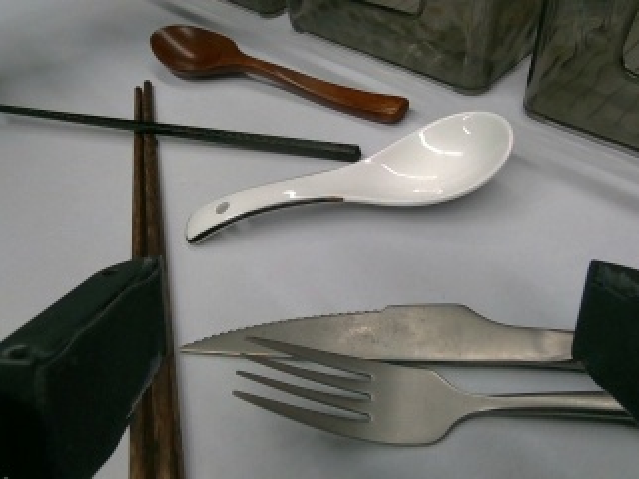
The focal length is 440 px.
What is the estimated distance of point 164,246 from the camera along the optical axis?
18.3cm

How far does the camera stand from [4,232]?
209mm

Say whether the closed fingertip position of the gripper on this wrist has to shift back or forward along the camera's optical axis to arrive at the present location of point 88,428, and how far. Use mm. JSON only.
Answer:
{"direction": "back", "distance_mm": 53}

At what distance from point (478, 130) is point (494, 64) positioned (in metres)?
0.059

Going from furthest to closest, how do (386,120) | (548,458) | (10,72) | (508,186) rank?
(10,72)
(386,120)
(508,186)
(548,458)

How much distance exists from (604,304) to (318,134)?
15.7 cm

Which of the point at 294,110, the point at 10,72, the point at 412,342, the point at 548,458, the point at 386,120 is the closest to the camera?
the point at 548,458

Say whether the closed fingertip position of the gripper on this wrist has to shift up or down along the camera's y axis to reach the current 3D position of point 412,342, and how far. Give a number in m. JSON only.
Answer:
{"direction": "down", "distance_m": 0.026}

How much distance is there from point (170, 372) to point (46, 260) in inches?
3.63

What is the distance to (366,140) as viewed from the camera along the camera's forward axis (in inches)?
8.01

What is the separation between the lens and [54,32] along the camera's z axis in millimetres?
364

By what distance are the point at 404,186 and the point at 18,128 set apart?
0.247 metres

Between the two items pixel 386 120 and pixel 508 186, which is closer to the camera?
pixel 508 186

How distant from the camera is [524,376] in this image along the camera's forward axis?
0.124 m

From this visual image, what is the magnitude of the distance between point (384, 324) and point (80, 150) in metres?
0.199

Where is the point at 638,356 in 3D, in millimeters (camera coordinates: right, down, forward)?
(55, 20, 73)

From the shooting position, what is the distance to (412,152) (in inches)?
6.99

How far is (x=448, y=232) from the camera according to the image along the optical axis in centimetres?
16.3

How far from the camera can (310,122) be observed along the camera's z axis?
0.723 feet

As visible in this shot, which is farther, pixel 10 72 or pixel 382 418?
pixel 10 72

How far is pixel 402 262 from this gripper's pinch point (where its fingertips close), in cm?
4.9

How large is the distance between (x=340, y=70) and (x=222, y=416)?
0.636ft

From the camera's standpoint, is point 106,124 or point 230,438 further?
point 106,124

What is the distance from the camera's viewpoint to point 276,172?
20.0 centimetres

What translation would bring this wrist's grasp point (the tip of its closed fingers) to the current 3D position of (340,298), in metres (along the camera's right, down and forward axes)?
(-0.003, 0.014, 0.040)

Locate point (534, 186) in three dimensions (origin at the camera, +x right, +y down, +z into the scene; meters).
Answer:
(0.085, -0.021, 0.170)

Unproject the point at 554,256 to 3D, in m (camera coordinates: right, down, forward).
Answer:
(0.081, 0.006, 0.148)
